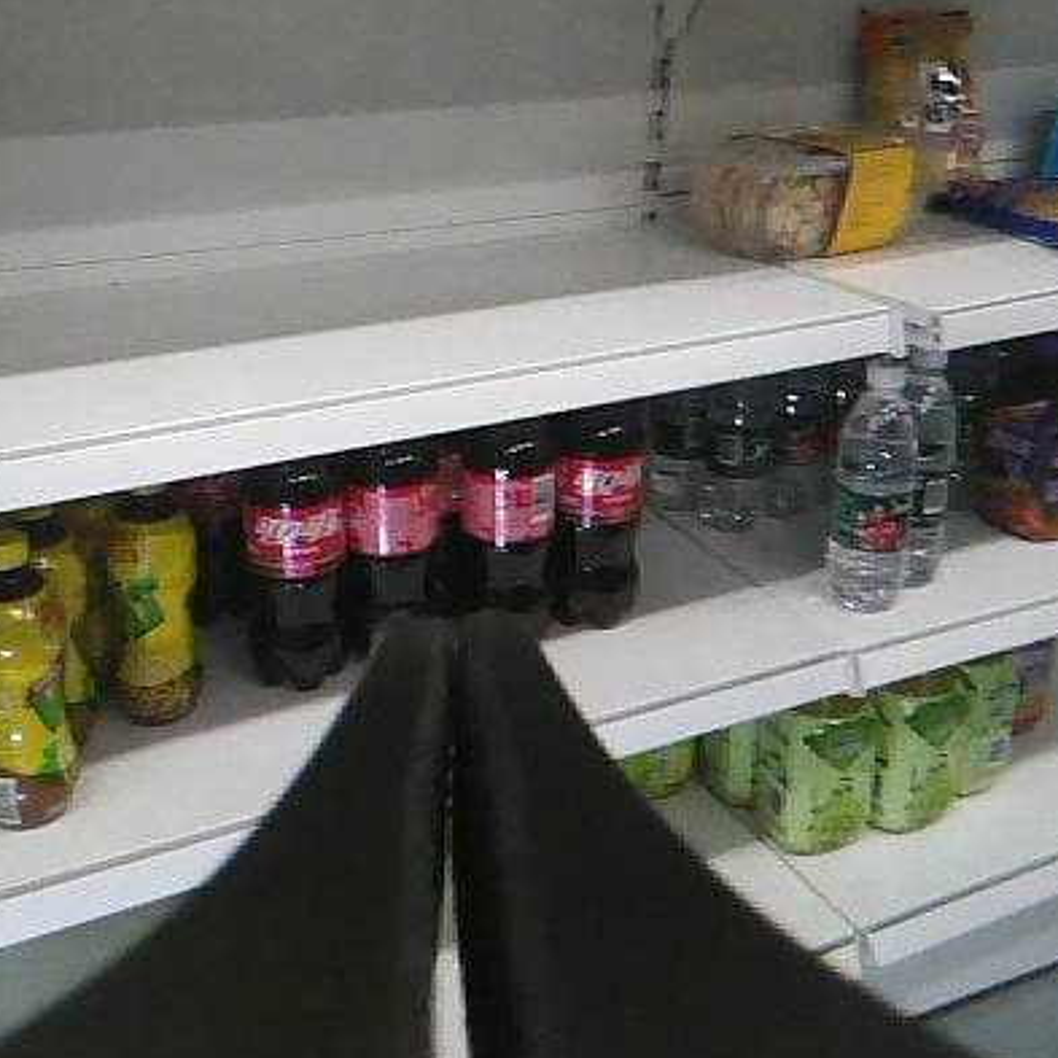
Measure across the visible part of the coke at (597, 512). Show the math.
Real size: about 6.8 cm
Edge pixels: (559, 509), (640, 516)
Apparent size = sqrt((640 - 559)^2 + (516 - 509)^2) = 81 px
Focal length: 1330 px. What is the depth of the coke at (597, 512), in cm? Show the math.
Distance from the camera = focal length * real size / apparent size = 1330 * 6.8 / 81 = 111.7 cm
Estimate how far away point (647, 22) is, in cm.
122.2
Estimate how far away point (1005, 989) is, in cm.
130.9
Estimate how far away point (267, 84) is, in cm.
109.4
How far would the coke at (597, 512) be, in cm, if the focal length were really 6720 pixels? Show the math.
Distance from the camera = focal length * real size / apparent size = 6720 * 6.8 / 81 = 564.1 cm
